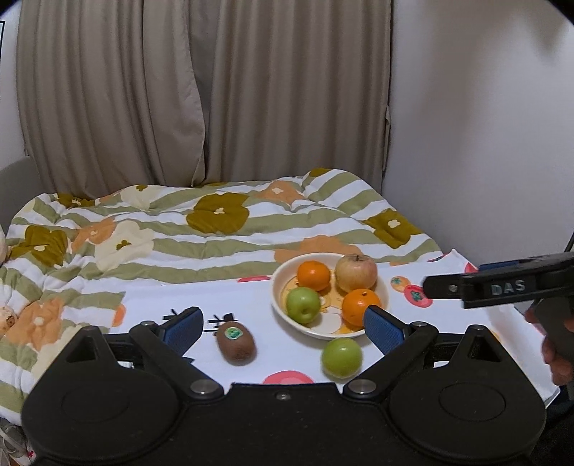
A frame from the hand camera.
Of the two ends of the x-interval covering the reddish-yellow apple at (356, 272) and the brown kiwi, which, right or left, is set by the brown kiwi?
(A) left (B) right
A
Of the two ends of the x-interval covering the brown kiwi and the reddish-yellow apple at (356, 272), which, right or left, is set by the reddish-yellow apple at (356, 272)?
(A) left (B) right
B
